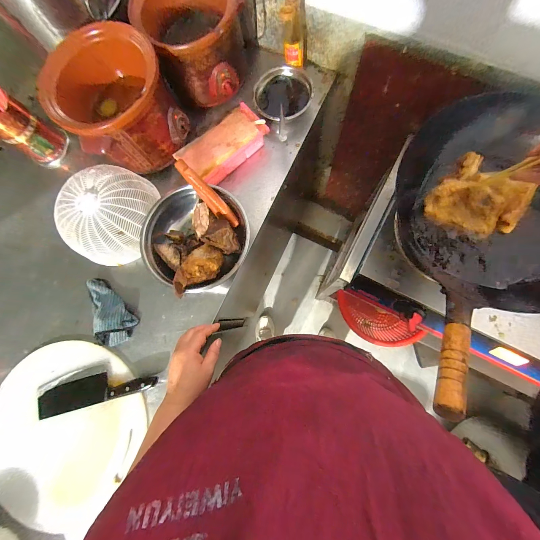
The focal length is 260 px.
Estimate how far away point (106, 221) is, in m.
0.571
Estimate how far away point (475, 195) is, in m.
0.463
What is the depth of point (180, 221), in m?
0.553
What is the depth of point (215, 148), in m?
0.611
